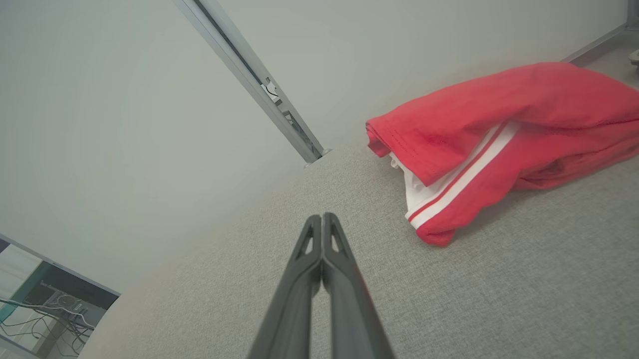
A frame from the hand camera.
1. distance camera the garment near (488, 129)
0.194 meters
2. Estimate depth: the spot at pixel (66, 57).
0.589 meters
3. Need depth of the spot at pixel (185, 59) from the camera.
0.622 meters
